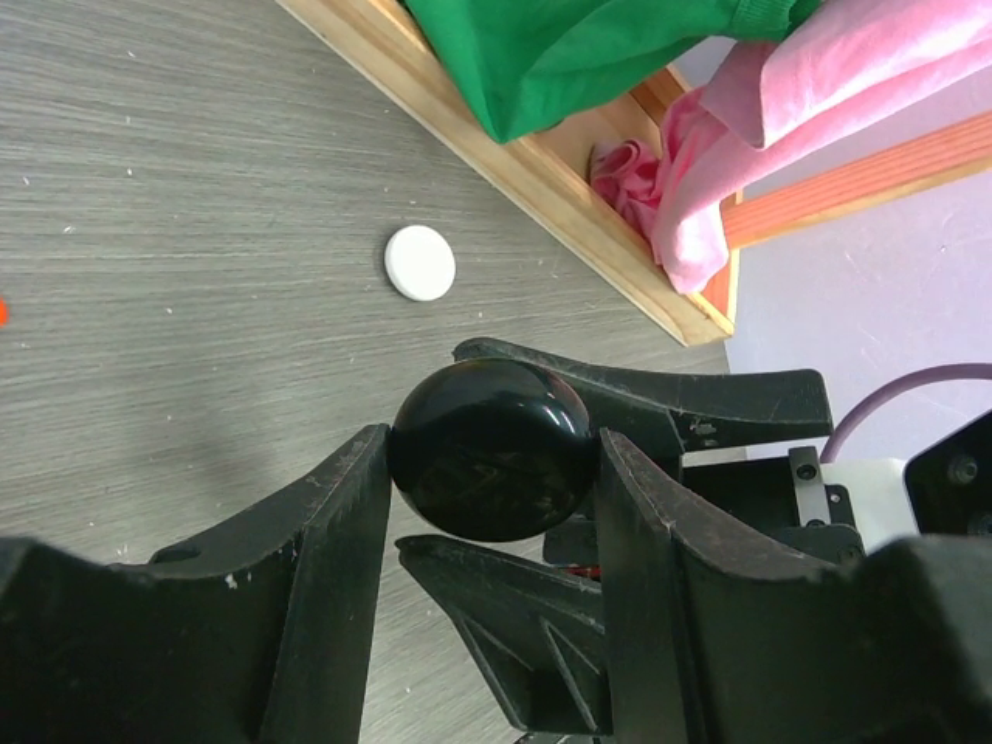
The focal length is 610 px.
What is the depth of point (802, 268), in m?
0.665
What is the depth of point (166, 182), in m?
0.306
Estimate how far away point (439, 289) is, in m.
0.400
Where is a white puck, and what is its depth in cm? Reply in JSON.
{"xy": [420, 261], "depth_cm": 39.1}
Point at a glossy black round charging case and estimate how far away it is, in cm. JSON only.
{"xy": [492, 450], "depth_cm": 13.1}
